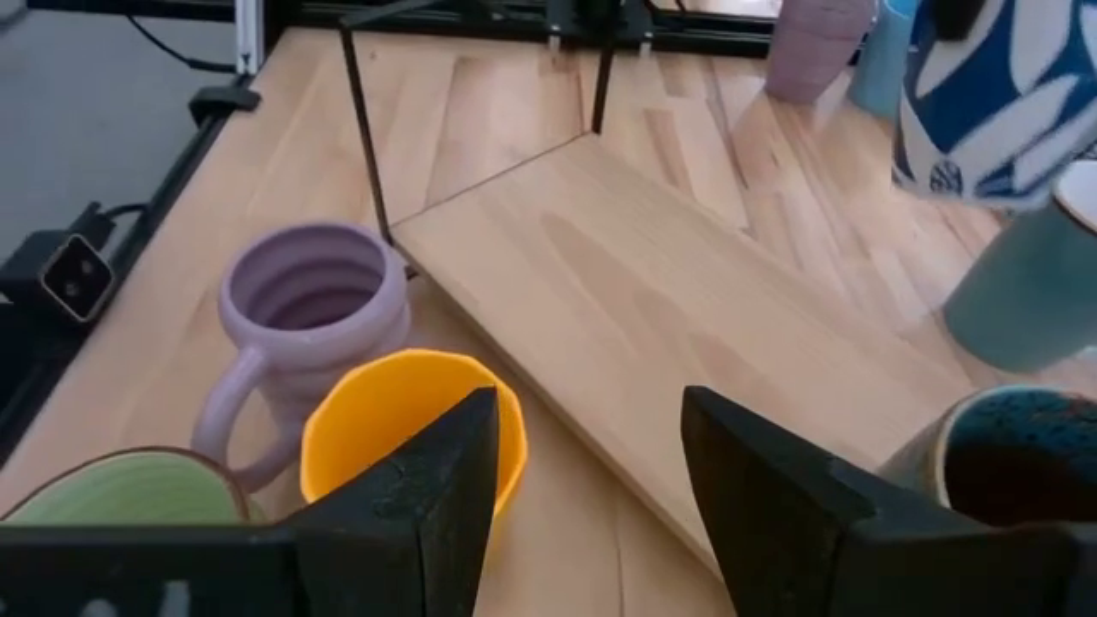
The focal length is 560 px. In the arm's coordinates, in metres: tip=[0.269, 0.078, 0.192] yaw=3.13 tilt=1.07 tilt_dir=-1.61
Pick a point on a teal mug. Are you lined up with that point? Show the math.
Teal mug: pixel (1029, 293)
Spot straight below the gripper: below the image
Offset right in the image ≈ 0.310 m
Offset up in the image ≈ 0.184 m
Image right, in the arm's axes = (cos(yaw), sin(yaw)) = (cos(3.13), sin(3.13)) = (-1.000, 0.012)
Image up, in the arm's axes = (-sin(yaw), cos(yaw)) = (-0.012, -1.000)
Move = offset right × image right + offset up × image up = 0.310 × (-1.000, 0.012) + 0.184 × (-0.012, -1.000) = (-0.312, -0.180) m
Target = tip + move = (0.269, 0.078) + (-0.312, -0.180) = (-0.043, -0.102) m
Distance to move = √((-0.312)² + (-0.180)²) = 0.360 m
Lined up (within 0.02 m)? 0.360 ≥ 0.02, so no
